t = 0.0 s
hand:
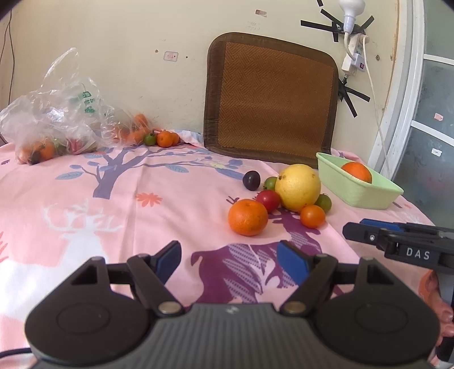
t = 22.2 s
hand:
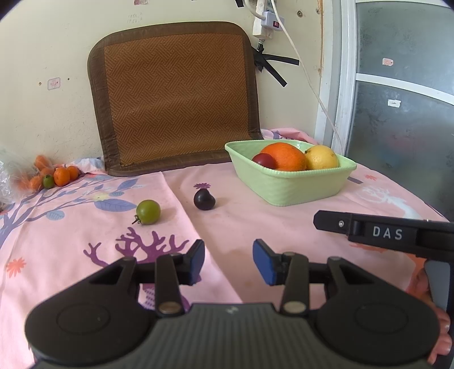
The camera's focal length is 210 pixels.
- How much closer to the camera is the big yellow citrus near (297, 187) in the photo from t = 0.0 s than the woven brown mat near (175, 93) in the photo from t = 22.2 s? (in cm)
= 16.5
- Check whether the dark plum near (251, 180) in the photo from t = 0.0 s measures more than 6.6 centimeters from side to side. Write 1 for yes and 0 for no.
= 0
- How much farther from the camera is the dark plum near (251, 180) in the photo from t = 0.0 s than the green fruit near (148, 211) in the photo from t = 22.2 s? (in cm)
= 9.3
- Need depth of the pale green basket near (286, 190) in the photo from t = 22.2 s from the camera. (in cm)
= 25.0
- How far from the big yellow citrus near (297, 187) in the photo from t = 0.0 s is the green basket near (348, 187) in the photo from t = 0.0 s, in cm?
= 15.0
